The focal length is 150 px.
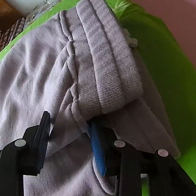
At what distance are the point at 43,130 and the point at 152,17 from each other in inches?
8.20

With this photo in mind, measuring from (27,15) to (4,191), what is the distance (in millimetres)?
1634

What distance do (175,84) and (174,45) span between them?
0.05 metres

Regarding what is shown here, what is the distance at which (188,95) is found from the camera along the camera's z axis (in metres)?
0.12

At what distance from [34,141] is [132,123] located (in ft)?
0.24

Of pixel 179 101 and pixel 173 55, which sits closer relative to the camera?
pixel 179 101

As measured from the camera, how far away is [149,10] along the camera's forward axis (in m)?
0.31

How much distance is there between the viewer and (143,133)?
4.37 inches

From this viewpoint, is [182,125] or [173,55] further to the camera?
[173,55]

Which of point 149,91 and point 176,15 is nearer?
point 149,91

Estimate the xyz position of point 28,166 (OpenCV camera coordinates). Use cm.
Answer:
(-3.3, 3.6, 6.2)

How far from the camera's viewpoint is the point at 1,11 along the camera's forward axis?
1.11 meters

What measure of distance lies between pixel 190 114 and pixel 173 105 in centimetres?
1.9

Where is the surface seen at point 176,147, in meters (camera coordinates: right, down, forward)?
(0.065, 0.041, 0.102)

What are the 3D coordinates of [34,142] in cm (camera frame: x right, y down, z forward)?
(-3.5, 2.7, 7.6)

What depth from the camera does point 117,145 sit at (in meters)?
0.08

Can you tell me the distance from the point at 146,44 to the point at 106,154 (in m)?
0.14

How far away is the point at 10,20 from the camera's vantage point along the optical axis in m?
1.24

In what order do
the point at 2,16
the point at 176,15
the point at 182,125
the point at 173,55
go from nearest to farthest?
the point at 182,125 < the point at 173,55 < the point at 176,15 < the point at 2,16

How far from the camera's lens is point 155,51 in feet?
0.52

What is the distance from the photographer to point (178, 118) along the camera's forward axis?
0.12 metres

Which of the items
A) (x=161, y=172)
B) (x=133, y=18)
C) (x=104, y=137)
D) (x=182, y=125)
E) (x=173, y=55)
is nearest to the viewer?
(x=161, y=172)

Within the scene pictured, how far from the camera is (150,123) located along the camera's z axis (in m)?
0.11
